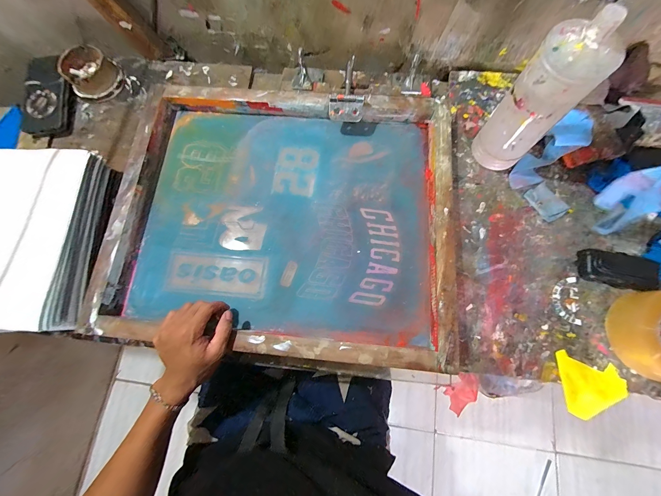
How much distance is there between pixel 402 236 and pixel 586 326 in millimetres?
314

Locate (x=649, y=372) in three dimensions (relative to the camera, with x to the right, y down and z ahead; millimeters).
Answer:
(471, 184, 411)

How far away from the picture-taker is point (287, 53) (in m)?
0.60

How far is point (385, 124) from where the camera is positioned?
0.53 m

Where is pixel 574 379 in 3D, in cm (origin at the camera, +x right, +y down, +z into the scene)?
(36.0, 19.4, 41.3)

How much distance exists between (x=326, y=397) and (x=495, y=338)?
0.953ft

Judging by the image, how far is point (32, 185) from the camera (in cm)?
44.4

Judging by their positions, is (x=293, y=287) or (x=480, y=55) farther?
(x=480, y=55)

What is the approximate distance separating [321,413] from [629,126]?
0.70m

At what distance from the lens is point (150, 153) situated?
0.51 m

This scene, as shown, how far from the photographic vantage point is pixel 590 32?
29.6 cm

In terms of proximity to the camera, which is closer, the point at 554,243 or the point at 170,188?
the point at 554,243

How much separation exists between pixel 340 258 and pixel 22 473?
47.46 inches

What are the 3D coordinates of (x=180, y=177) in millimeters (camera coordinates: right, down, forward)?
(-283, -133, 525)

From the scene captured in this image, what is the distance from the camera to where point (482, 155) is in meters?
0.50

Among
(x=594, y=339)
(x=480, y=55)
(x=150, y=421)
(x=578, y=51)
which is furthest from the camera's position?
(x=480, y=55)

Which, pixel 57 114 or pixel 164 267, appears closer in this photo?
pixel 164 267

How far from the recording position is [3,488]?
2.634ft

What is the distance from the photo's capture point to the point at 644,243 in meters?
0.47

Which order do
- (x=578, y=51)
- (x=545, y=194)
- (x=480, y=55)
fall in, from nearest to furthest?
1. (x=578, y=51)
2. (x=545, y=194)
3. (x=480, y=55)

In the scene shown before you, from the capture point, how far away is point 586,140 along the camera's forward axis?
476 mm

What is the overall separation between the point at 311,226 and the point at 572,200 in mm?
458

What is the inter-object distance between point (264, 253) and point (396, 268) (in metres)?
0.22
